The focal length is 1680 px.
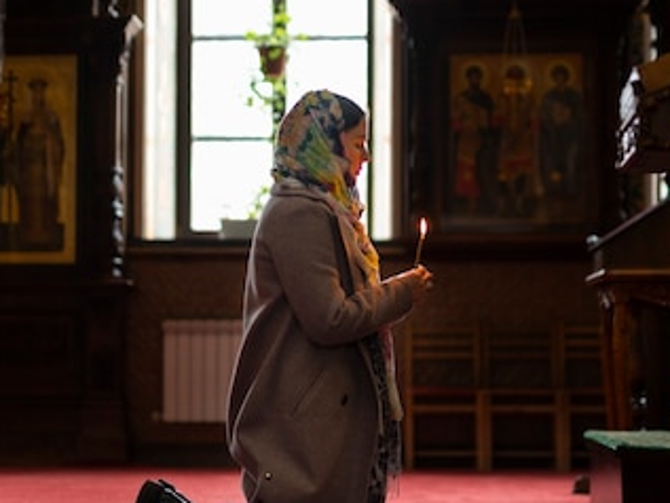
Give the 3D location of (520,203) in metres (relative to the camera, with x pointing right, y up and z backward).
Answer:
(1.12, 0.29, -10.13)

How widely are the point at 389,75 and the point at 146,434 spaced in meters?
2.70

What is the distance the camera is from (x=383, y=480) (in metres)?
4.24

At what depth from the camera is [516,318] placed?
1009 centimetres

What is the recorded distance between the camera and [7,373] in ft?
32.9

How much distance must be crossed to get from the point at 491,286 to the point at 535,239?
386 mm

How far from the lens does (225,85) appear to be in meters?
10.7

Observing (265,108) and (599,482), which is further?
(265,108)

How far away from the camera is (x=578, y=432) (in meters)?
9.80

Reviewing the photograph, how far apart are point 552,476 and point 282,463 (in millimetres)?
5188

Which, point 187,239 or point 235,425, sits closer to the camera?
point 235,425

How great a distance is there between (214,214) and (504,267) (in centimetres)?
189

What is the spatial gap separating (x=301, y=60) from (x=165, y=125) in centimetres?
95

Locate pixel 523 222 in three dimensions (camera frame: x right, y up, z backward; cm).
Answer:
(113, 17, -1011)

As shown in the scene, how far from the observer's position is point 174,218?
421 inches

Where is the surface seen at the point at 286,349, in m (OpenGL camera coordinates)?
(-0.12, -0.25, -4.20)

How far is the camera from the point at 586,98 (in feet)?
33.4

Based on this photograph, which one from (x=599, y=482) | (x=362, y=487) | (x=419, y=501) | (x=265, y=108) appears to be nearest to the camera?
(x=362, y=487)

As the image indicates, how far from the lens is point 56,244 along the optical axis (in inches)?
398

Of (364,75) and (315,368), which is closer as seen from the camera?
(315,368)

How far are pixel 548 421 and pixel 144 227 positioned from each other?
274 cm

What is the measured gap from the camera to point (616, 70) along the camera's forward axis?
10126 mm

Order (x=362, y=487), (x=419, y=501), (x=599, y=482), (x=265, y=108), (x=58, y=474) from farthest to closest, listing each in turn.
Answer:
(x=265, y=108) > (x=58, y=474) > (x=419, y=501) > (x=599, y=482) > (x=362, y=487)
